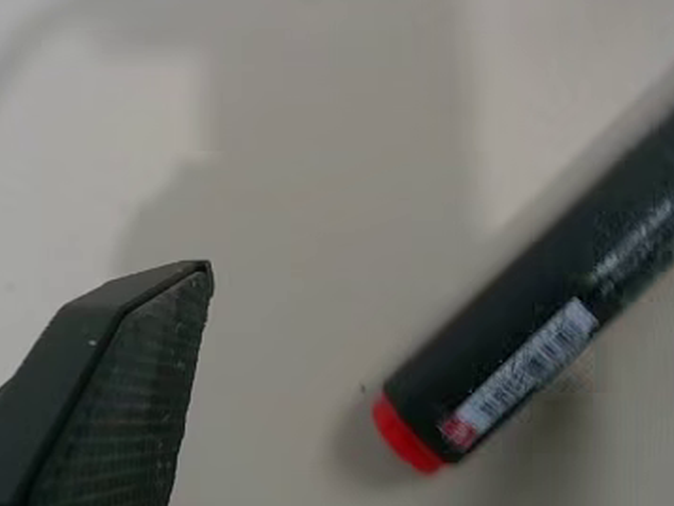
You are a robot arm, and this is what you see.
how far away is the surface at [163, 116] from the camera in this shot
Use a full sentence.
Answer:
From where the picture was taken, the surface at [163, 116] is about 5.6 inches away.
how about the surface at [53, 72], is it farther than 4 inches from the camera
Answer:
Yes
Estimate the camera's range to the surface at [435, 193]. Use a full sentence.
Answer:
The surface at [435, 193] sits 4.9 inches from the camera.
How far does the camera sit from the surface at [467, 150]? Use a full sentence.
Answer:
From the lens, the surface at [467, 150] is about 4.8 inches away.
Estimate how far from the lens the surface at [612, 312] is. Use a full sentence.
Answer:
The depth at the surface at [612, 312] is 4.0 inches.
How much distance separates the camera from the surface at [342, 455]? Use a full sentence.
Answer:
Looking through the camera, the surface at [342, 455] is about 4.8 inches away.
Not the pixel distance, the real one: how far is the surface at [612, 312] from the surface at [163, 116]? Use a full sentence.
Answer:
The segment joining the surface at [612, 312] and the surface at [163, 116] has a length of 3.5 inches.
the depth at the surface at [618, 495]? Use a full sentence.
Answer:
Seen from the camera, the surface at [618, 495] lies at a depth of 4.2 inches.
